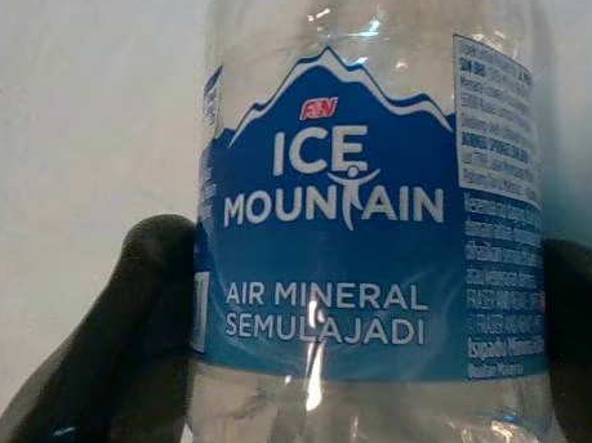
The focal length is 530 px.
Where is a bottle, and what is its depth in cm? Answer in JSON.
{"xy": [370, 383], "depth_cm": 6.8}
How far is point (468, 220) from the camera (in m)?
0.072
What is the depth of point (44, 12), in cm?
21.1
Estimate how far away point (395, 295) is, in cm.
6.9
